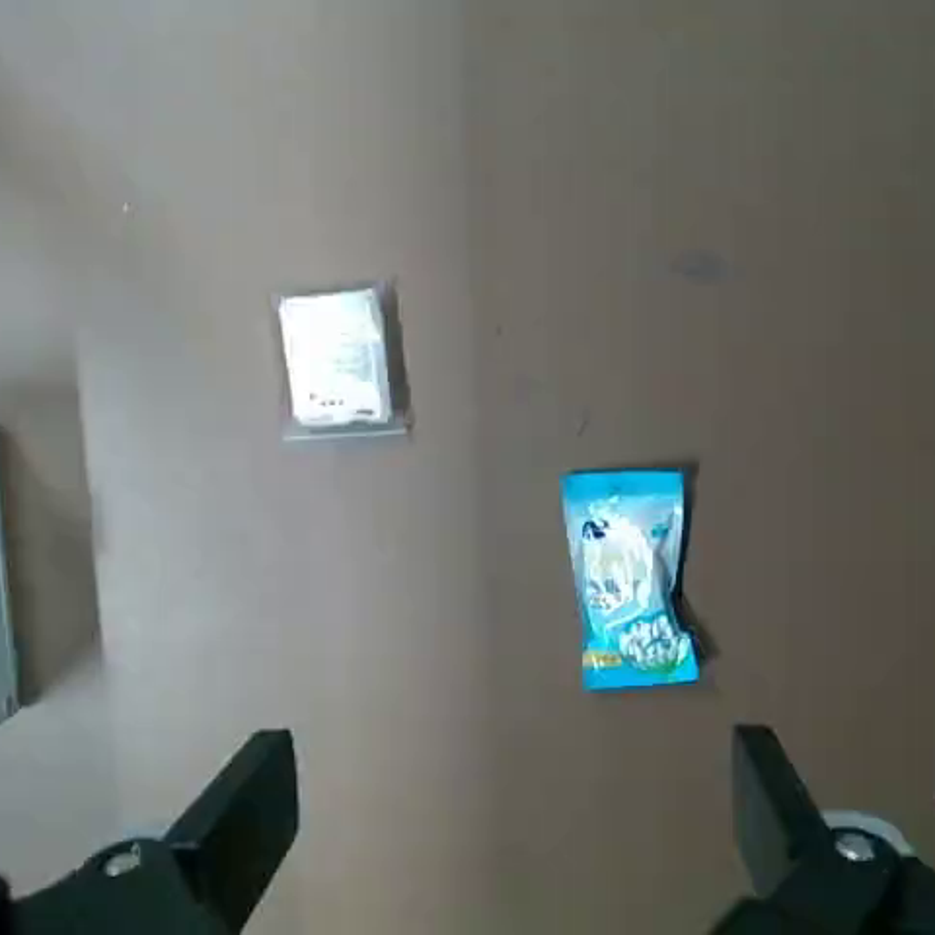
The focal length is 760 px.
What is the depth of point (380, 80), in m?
0.558
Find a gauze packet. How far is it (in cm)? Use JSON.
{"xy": [622, 515], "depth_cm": 59.0}
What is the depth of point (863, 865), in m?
0.092
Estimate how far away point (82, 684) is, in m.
0.621
